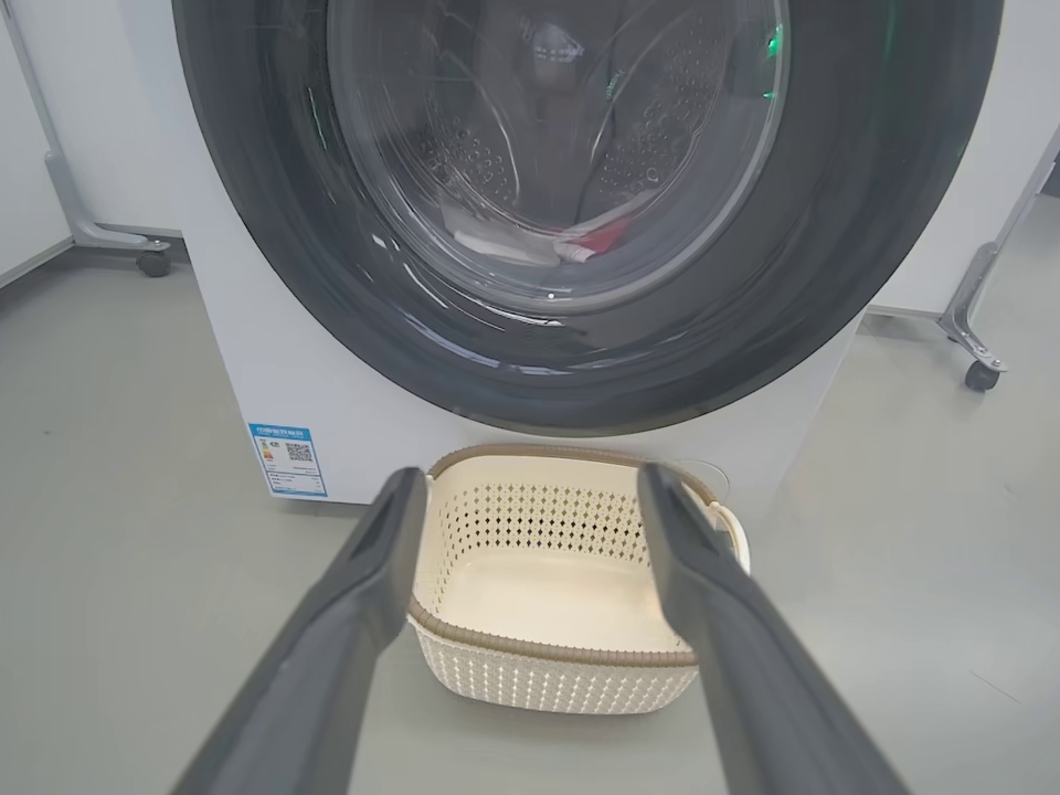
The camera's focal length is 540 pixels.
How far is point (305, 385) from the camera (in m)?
0.535
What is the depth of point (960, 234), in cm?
100.4
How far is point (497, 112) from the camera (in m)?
0.425
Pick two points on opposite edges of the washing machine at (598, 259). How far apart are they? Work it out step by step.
Actual size ≈ 53.6 cm
Endpoints: (192, 259), (901, 259)
Apparent size = 901 - 192 = 709 px
